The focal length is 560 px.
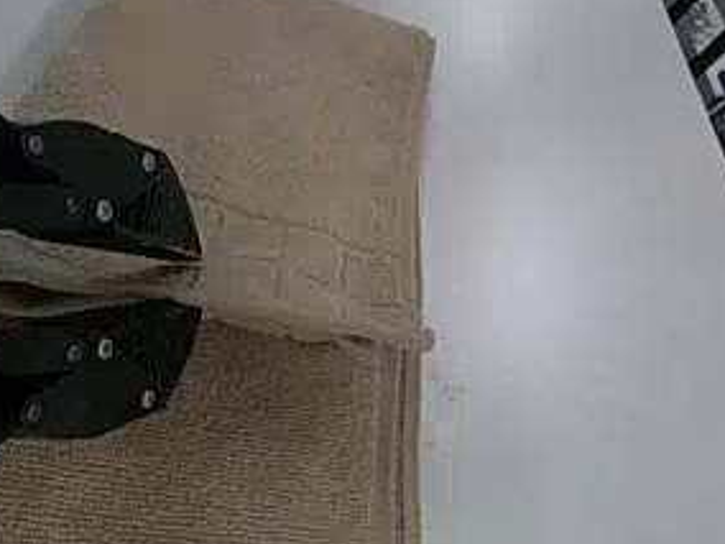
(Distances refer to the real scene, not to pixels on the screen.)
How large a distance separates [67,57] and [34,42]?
0.063ft

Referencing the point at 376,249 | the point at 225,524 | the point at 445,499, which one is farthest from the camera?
the point at 376,249

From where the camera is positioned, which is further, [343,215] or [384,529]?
[343,215]

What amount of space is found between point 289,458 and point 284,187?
0.418 ft

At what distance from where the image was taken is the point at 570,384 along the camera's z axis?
0.939ft

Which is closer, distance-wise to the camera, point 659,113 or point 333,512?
point 333,512

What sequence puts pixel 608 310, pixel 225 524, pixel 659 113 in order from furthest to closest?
pixel 659 113 → pixel 608 310 → pixel 225 524

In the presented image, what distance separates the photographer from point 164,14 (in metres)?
0.30

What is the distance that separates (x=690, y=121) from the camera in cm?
49.1

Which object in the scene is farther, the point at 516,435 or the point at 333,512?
the point at 516,435

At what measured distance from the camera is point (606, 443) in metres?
0.28

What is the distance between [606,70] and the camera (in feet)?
1.57

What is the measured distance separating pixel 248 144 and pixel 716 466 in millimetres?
305

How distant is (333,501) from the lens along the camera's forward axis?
0.694 ft

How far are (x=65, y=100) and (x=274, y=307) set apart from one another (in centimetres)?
13.7

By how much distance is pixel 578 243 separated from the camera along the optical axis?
34.6cm

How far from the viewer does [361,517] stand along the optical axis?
0.697 ft

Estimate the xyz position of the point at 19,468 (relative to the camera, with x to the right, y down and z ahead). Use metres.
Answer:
(-0.112, 0.064, 0.185)

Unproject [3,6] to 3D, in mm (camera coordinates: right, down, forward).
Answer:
(-171, -127, 272)

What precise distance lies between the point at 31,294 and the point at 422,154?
0.711 ft

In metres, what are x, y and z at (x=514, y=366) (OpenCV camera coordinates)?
(0.078, 0.048, 0.279)

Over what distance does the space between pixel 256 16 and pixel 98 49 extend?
0.310 ft

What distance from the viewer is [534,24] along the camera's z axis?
47.0 centimetres
